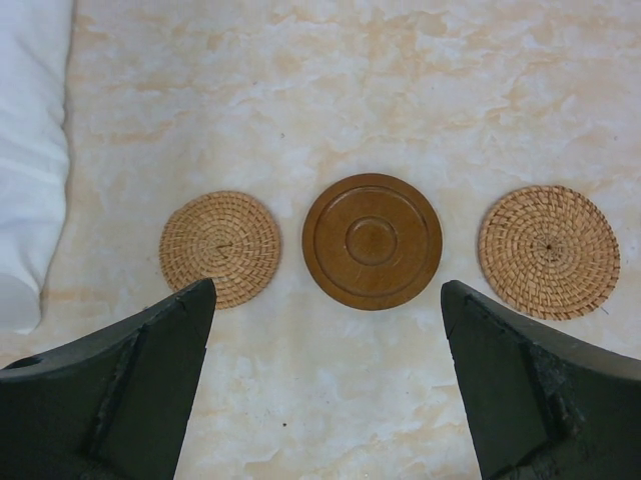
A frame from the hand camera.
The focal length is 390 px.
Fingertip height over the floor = 16.0 centimeters.
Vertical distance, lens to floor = 31.0 centimeters.
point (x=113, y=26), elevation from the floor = 0.0 centimeters.
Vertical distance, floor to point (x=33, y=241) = 1.6 centimeters.
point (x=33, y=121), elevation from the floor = 2.7 centimeters.
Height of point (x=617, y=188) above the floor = 0.0 centimeters.
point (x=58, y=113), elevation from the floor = 1.8 centimeters.
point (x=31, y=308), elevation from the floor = 1.5 centimeters.
